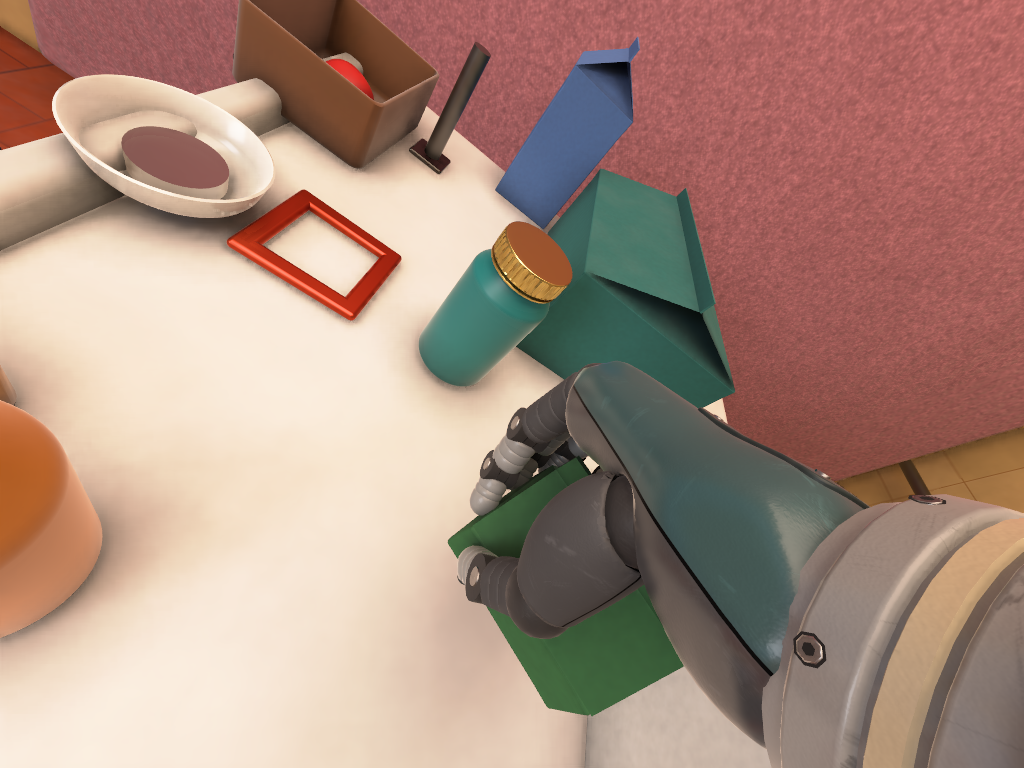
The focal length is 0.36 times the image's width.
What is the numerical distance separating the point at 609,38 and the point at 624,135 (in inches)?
6.66

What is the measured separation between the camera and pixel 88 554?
0.16 meters

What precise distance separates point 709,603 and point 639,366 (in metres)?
0.35

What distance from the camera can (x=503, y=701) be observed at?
238 millimetres

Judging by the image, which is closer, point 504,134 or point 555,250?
point 555,250

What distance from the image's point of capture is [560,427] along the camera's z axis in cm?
15.8

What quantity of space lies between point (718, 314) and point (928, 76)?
22.19 inches

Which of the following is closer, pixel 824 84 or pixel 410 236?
pixel 410 236

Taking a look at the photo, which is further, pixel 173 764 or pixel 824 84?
pixel 824 84

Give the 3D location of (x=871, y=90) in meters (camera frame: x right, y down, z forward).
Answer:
(0.663, -0.541, 0.736)

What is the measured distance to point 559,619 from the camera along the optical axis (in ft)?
0.35

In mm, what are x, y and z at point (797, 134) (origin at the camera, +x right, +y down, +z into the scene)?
(575, -502, 803)

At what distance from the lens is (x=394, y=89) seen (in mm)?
489

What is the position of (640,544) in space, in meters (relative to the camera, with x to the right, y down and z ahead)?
(0.027, 0.033, 0.083)

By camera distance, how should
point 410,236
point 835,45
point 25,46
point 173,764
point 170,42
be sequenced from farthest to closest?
point 25,46 → point 170,42 → point 835,45 → point 410,236 → point 173,764

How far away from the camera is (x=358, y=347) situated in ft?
0.99

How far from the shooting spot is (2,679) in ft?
0.48

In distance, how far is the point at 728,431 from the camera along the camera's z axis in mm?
96

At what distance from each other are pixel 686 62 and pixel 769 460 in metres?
0.97

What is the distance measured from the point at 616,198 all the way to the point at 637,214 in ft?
0.11

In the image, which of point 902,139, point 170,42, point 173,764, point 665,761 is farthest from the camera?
point 170,42

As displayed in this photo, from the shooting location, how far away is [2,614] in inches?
5.03

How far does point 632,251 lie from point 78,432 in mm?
404
